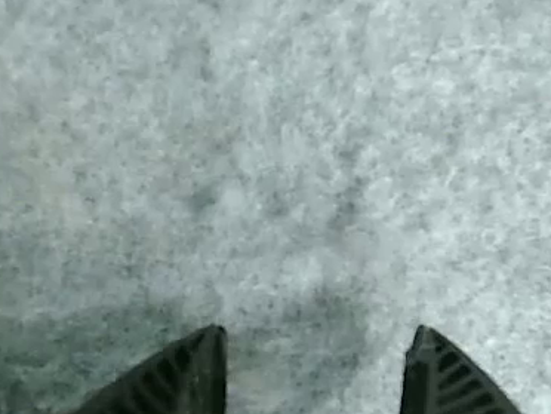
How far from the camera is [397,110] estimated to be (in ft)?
0.465

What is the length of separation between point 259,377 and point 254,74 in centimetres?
6.2

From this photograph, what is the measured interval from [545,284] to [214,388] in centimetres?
7.2

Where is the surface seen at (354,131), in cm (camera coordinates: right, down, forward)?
(1.7, -1.6, 14.0)

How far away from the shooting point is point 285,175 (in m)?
0.138

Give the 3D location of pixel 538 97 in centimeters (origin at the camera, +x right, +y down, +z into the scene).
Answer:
(5.6, -2.4, 14.5)

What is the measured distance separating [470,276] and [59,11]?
0.101 meters

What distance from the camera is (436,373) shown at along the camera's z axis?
4.34 inches

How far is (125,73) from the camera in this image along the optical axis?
138mm

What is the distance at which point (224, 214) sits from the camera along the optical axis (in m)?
0.136

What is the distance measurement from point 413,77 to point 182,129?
5.0 centimetres

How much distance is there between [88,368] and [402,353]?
63 millimetres

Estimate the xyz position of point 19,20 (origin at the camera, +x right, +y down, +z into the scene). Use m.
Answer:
(-0.052, -0.038, 0.138)

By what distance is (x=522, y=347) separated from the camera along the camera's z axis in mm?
138

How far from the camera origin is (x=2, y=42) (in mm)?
137

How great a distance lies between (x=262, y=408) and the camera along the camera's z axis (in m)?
0.132

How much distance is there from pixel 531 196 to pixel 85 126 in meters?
0.094

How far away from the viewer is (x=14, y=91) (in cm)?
13.6
